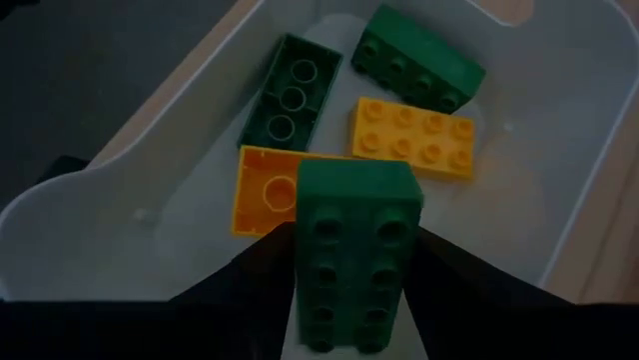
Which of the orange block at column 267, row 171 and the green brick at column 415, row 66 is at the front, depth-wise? orange block
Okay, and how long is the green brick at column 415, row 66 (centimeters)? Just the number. 6.2
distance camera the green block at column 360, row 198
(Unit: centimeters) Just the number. 8.0
